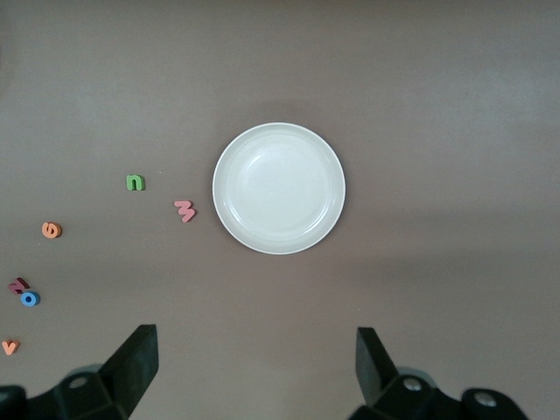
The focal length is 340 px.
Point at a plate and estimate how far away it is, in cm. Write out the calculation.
Pixel: (278, 187)
Edges: (213, 188), (345, 188)
Size in pixels = 345 - 213 = 132 px
True size ≈ 19.8 cm
Distance from the camera = focal length * true size / size in pixels = 340 * 19.8 / 132 = 51.0 cm
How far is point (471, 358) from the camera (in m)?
0.573
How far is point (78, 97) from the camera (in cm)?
51.2
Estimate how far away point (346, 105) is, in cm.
50.6
